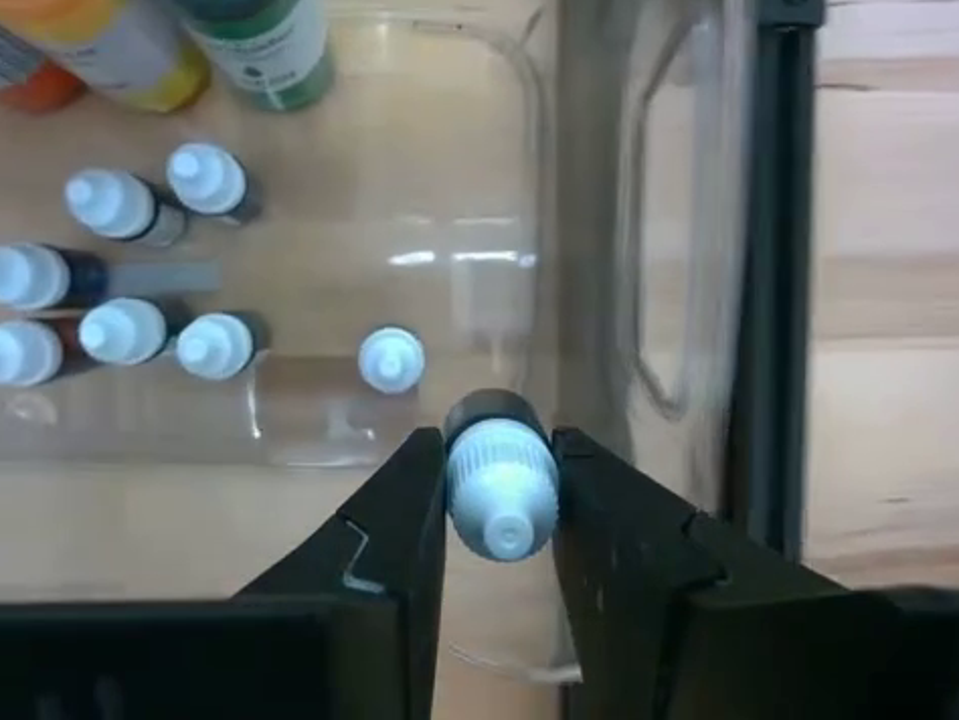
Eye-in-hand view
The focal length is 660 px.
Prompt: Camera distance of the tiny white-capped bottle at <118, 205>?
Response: around 6.5 in

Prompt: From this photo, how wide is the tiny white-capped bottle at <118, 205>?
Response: around 0.7 in

